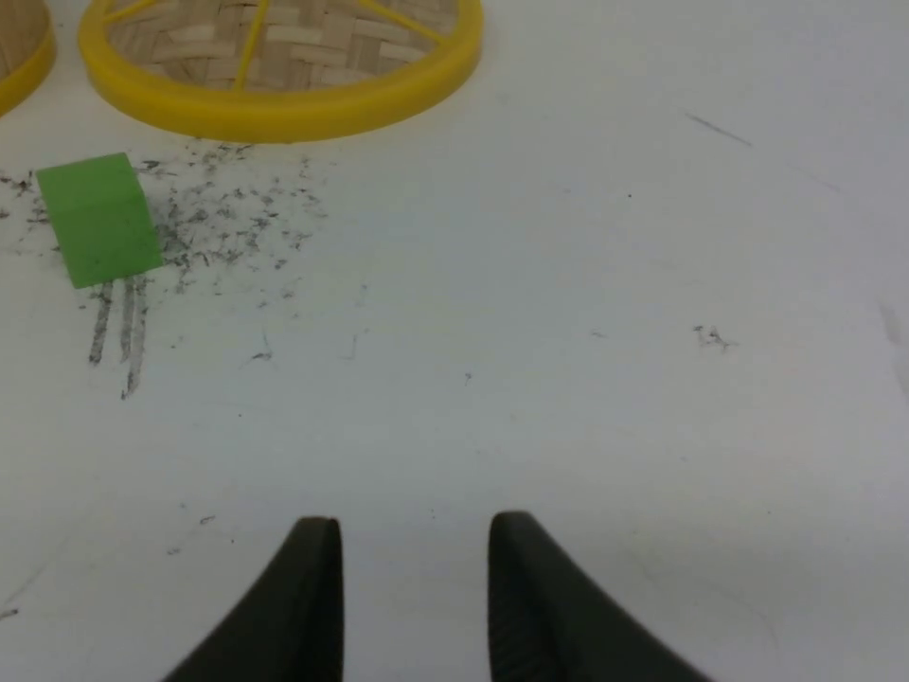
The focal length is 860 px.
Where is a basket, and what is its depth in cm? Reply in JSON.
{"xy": [226, 69], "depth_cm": 35.6}
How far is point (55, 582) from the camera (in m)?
0.221
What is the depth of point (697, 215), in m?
0.310
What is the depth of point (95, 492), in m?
0.239
